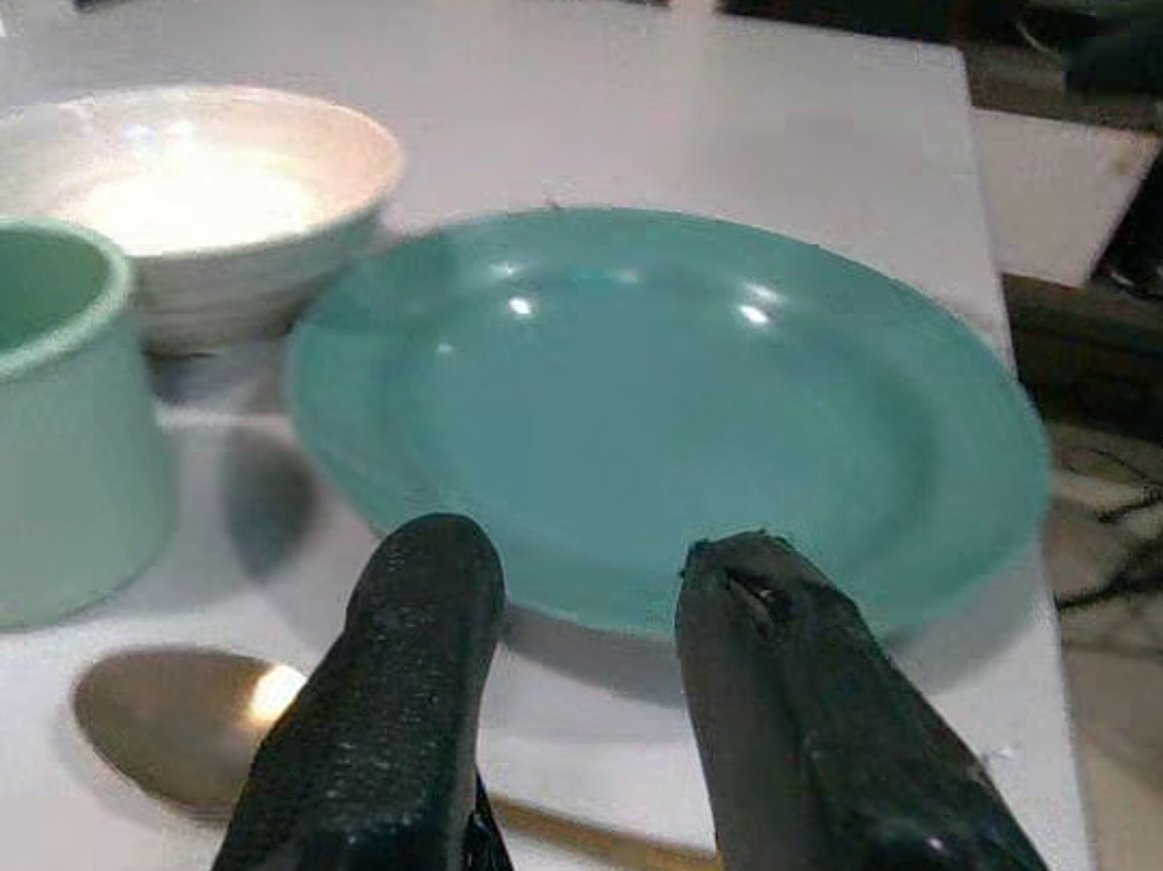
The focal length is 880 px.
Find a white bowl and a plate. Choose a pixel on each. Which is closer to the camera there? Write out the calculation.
White bowl: at (241, 193), depth ~ 37.5 cm
Plate: at (621, 387), depth ~ 31.5 cm
Compare the depths: 31.5 < 37.5
Closer to the camera: plate
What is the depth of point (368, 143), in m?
0.345
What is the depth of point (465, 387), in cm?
30.9
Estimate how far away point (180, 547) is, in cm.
25.8
